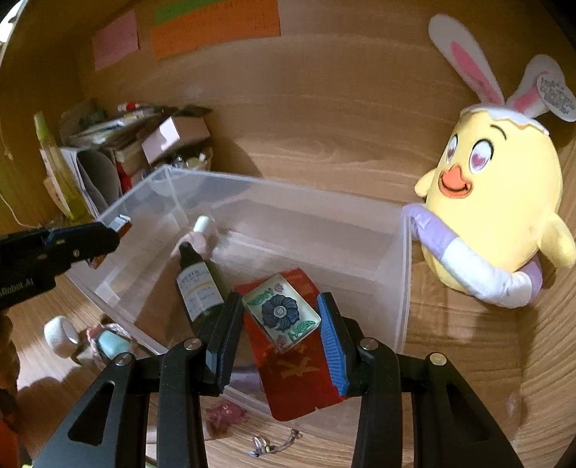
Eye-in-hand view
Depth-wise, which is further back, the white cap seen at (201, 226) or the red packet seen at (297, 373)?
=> The white cap
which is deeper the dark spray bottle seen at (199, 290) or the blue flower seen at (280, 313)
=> The dark spray bottle
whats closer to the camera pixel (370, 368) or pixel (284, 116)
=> Pixel (370, 368)
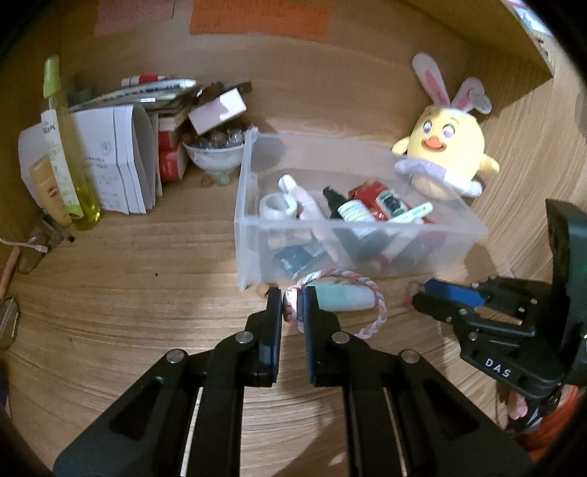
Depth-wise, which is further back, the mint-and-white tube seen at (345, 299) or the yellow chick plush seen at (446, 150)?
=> The yellow chick plush
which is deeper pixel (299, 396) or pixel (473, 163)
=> Pixel (473, 163)
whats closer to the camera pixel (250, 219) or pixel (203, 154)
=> Pixel (250, 219)
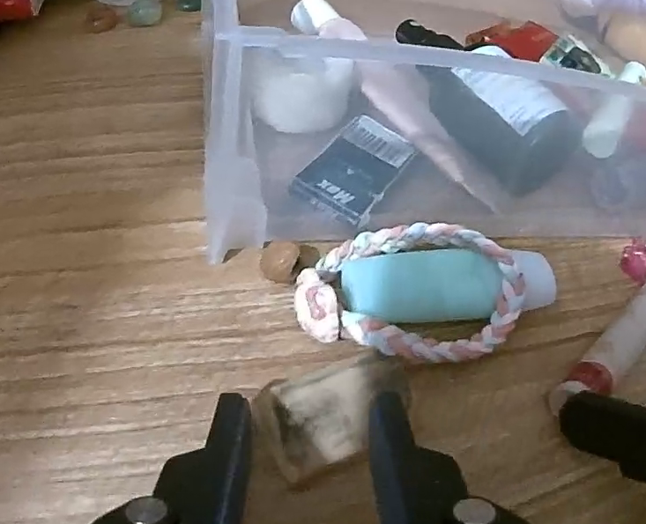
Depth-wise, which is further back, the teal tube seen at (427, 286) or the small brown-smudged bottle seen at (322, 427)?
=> The teal tube
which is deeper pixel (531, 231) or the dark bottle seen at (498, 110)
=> Pixel (531, 231)
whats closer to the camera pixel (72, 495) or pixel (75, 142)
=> Pixel (72, 495)
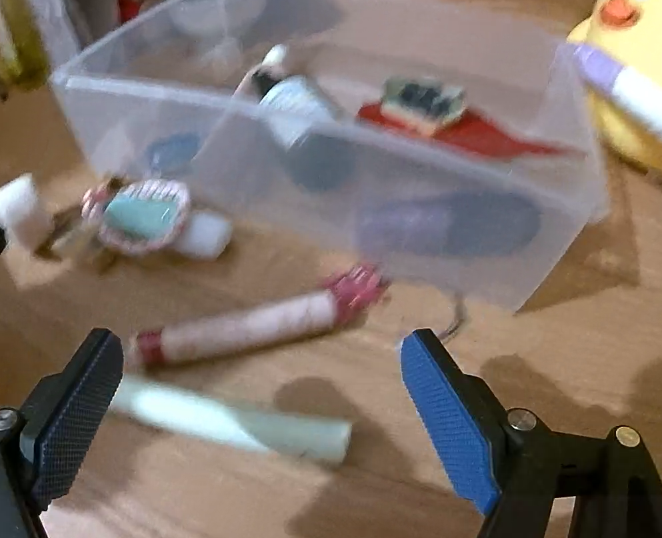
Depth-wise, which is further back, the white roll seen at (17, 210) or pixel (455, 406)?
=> The white roll seen at (17, 210)
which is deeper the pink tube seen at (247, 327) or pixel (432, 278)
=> Pixel (432, 278)
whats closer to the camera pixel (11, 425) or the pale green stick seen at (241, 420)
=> Pixel (11, 425)
